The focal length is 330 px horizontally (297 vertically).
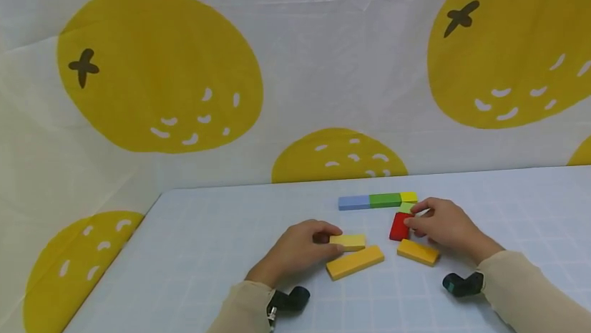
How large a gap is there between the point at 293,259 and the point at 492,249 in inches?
10.79

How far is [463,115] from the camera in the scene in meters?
0.602

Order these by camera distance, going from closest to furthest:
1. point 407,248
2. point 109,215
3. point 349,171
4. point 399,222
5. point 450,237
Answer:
point 450,237 < point 407,248 < point 399,222 < point 109,215 < point 349,171

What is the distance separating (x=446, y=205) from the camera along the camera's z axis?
0.498 meters

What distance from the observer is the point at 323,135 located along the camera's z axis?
2.226 ft

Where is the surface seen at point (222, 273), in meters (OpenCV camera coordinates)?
(-0.121, 0.200, 0.573)

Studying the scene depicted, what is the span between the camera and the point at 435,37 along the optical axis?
525 millimetres

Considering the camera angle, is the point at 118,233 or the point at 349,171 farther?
the point at 349,171

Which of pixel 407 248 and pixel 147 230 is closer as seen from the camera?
pixel 407 248

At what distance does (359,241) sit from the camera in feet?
1.805

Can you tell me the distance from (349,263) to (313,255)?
0.209 feet

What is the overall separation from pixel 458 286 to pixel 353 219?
226 millimetres

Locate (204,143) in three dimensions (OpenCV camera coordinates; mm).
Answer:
(-186, -53, 721)

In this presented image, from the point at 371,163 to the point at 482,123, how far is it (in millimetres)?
238

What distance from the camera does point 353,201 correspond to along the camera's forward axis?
63.8 centimetres

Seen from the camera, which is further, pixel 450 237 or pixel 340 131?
pixel 340 131

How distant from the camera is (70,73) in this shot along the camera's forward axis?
55.1 centimetres

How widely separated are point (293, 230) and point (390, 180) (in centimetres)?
27.6

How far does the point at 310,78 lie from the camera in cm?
59.8

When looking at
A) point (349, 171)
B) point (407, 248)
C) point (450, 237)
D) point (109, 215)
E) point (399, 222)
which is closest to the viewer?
point (450, 237)

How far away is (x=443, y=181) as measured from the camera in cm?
66.2

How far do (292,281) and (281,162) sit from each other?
32.2 centimetres

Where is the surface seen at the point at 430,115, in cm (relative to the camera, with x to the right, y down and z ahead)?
(26.0, -10.9, 61.6)
